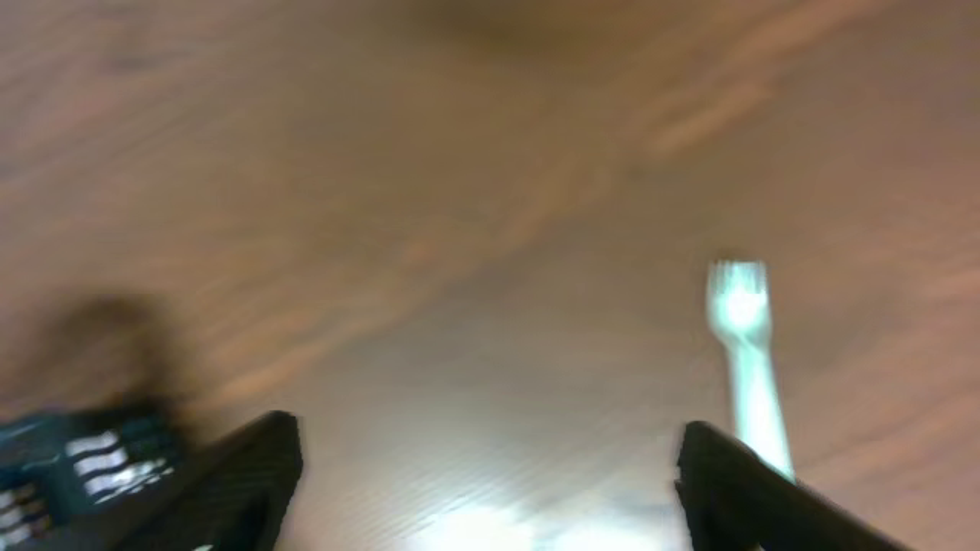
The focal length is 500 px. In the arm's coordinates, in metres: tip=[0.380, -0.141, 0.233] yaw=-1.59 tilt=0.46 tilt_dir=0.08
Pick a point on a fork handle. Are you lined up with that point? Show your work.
Fork handle: at (760, 427)
Spot straight below the gripper: (503, 334)
Error right in the picture: about 0.171 m
Error up in the picture: about -0.060 m
Picture right, in the arm's axes = (cos(yaw), sin(yaw)) = (cos(-1.59), sin(-1.59)) = (-0.019, -1.000)
Picture up, in the arm's axes = (-sin(yaw), cos(yaw)) = (1.000, -0.019)
Move = error right * picture right + error up * picture up = 0.171 * (-0.019, -1.000) + (-0.060) * (1.000, -0.019) = (-0.063, -0.170) m
Target = tip + move = (0.380, -0.141) + (-0.063, -0.170) = (0.317, -0.311) m
Length of the move = sqrt((-0.063)^2 + (-0.170)^2) = 0.181 m
Lined up (within 0.02 m)? 0.181 >= 0.02, so no
